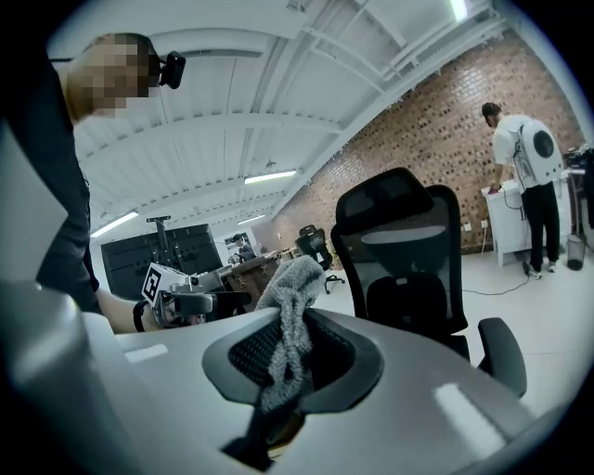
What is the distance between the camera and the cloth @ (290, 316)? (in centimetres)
8.5 cm.
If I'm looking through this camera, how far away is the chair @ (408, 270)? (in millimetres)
440 mm.
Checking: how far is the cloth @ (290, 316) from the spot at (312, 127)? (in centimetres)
278.6 cm.
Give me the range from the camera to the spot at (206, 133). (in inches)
58.0 in.
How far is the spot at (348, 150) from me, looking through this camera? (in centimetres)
246.5 cm.
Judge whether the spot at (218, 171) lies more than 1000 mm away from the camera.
Yep.
